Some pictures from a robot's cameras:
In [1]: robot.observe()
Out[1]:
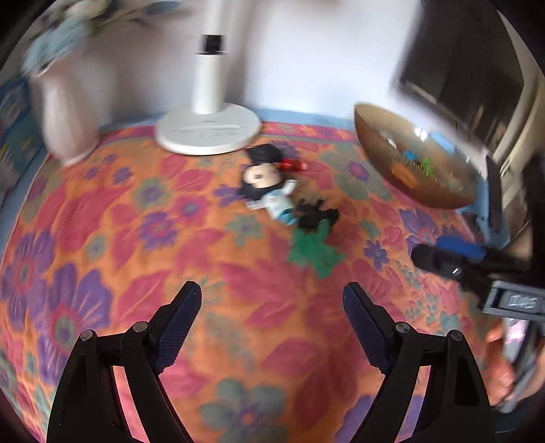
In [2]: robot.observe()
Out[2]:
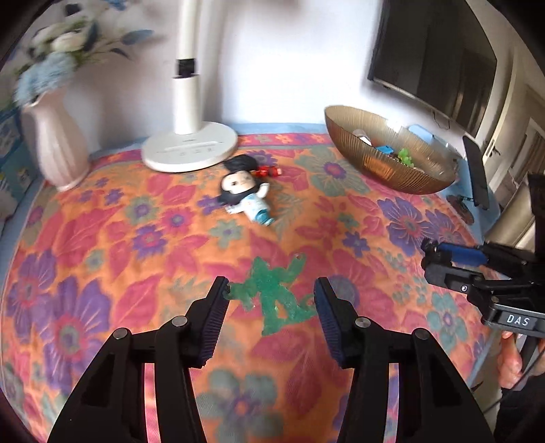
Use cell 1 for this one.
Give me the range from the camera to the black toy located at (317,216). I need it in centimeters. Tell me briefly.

Approximately 19.0 centimetres.

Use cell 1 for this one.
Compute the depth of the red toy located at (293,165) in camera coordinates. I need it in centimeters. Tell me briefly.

Around 23.4 centimetres.

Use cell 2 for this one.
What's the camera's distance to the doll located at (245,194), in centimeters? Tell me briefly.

About 20.3 centimetres.

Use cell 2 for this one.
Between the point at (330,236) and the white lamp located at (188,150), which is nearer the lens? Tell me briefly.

It looks like the point at (330,236) is nearer.

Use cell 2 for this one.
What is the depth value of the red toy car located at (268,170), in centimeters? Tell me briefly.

Depth: 25.7 centimetres.

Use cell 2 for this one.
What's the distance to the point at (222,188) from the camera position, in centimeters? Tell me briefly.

Looks like 20.6 centimetres.

